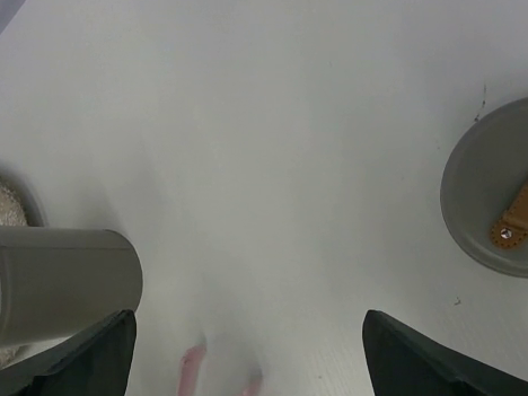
(1) Which of the image's two halves, right or left, should you print if you want the grey lunch box at (56, 287) in the print? Return JSON.
Solution: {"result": "left"}
(2) In a right-to-left scan of the image, is the lid met after or before the midpoint? Return JSON.
Solution: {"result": "before"}
(3) Which side of the lid do I put my fingers on to slide it closer to the gripper, right or left, in the camera view? Return JSON.
Solution: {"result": "right"}
